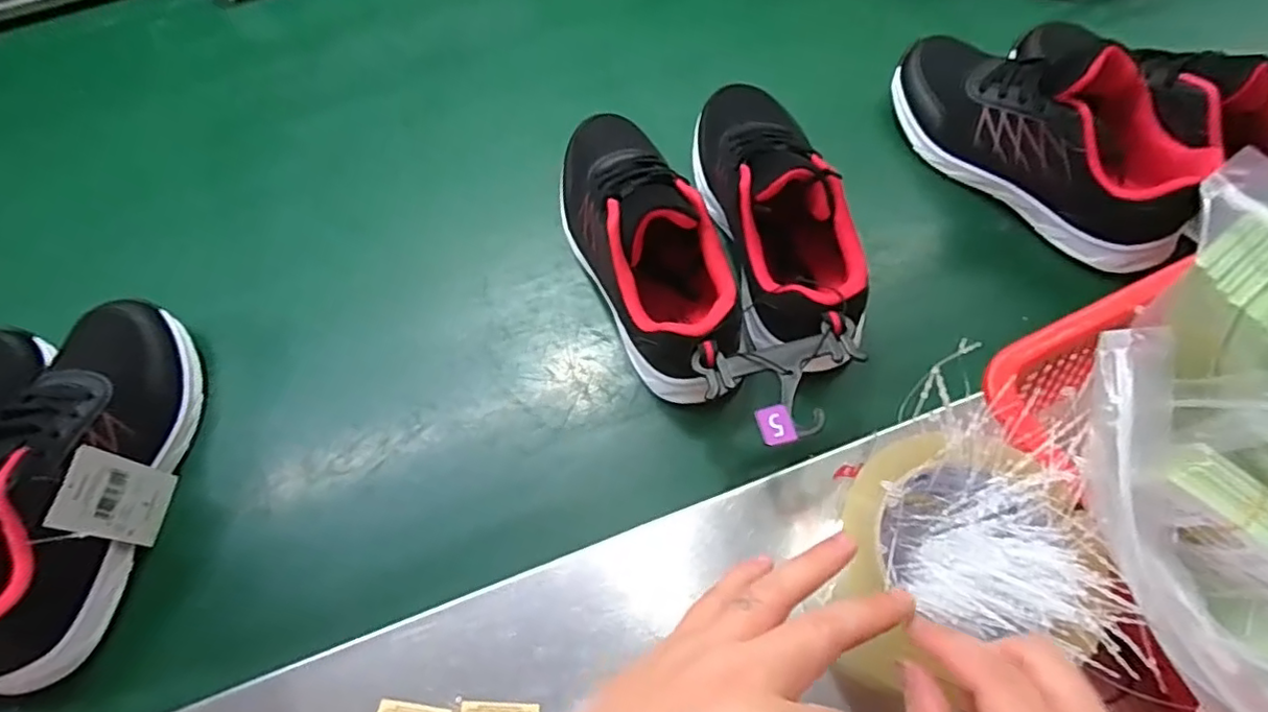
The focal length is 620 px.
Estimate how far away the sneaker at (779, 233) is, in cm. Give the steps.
Edge pixels: (725, 85), (809, 343)
Actual span across the line of sight: about 19.9 cm
Span in the image = sqrt((809 - 725)^2 + (343 - 85)^2) = 271 px
Depth = focal length * actual span / span in the image = 620 * 19.9 / 271 = 45.5 cm
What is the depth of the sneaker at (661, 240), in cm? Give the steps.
Edge pixels: (583, 120), (725, 393)
Actual span across the line of sight: about 23.0 cm
Span in the image = sqrt((725 - 583)^2 + (393 - 120)^2) = 308 px
Depth = focal length * actual span / span in the image = 620 * 23.0 / 308 = 46.3 cm
